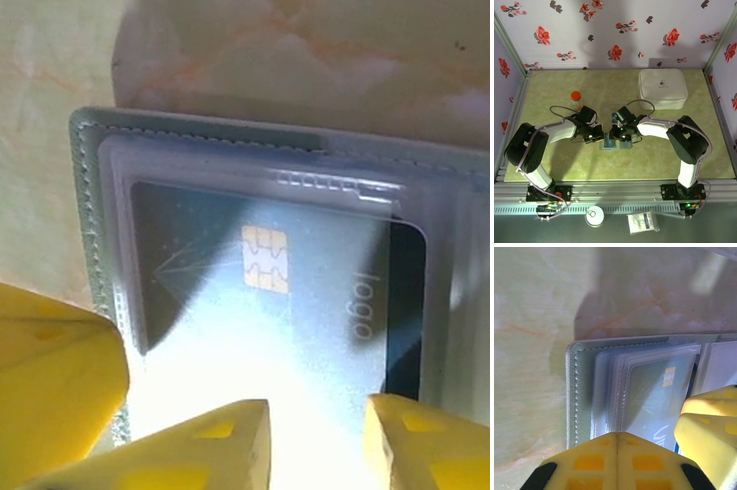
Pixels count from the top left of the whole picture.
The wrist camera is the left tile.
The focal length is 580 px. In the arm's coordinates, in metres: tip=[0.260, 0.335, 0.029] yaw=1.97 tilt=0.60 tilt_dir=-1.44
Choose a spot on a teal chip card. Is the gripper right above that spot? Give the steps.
Teal chip card: pixel (276, 286)
Spot straight below the gripper: (337, 407)
Offset right in the picture ≈ -0.009 m
Offset up in the picture ≈ 0.021 m
Picture right, in the arm's axes = (cos(yaw), sin(yaw)) = (cos(1.97), sin(1.97)) = (-0.389, 0.921)
Picture up, in the arm's axes = (-sin(yaw), cos(yaw)) = (-0.921, -0.389)
Move = offset right * picture right + offset up * picture up = -0.009 * (-0.389, 0.921) + 0.021 * (-0.921, -0.389) = (-0.016, -0.016) m
New position = tip + move = (0.260, 0.335) + (-0.016, -0.016) = (0.244, 0.319) m
Length of the move = sqrt((-0.016)^2 + (-0.016)^2) = 0.023 m
Lined up (within 0.02 m)? 0.023 >= 0.02, so no
